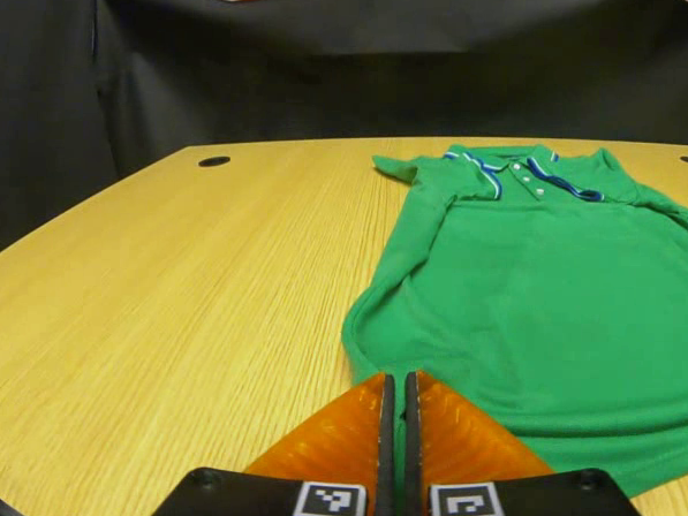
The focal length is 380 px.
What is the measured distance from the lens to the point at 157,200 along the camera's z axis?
418 millimetres

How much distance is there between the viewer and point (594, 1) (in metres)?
0.39

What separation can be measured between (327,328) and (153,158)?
717mm

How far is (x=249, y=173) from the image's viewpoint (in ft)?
1.58

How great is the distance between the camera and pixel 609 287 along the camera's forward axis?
0.701ft

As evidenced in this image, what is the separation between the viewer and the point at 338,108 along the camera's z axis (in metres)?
0.66

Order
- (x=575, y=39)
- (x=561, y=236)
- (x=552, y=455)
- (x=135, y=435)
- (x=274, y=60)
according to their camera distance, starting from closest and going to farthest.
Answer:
1. (x=552, y=455)
2. (x=135, y=435)
3. (x=561, y=236)
4. (x=575, y=39)
5. (x=274, y=60)

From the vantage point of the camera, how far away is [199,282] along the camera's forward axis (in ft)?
0.87

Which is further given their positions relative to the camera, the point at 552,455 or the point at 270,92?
the point at 270,92

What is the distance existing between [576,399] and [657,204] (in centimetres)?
29.1

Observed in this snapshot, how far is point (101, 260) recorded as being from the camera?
29.8cm

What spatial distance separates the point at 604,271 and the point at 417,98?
1.715 feet

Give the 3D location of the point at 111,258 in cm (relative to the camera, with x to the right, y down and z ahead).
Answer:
(-22.2, 0.6, 30.1)

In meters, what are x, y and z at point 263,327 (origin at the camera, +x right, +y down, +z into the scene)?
(-0.050, 0.049, 0.221)

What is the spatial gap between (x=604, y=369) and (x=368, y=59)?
649 mm

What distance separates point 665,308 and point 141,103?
0.91 m

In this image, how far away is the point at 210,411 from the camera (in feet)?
0.55

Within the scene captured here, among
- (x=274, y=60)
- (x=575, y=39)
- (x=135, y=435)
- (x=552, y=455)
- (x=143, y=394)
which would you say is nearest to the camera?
(x=552, y=455)

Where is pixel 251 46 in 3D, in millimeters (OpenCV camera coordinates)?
(-195, -452, 588)

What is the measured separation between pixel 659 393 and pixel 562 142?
56.0cm

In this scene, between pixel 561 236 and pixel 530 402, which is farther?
pixel 561 236

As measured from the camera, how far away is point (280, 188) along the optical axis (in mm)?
425

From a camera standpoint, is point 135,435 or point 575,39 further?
point 575,39
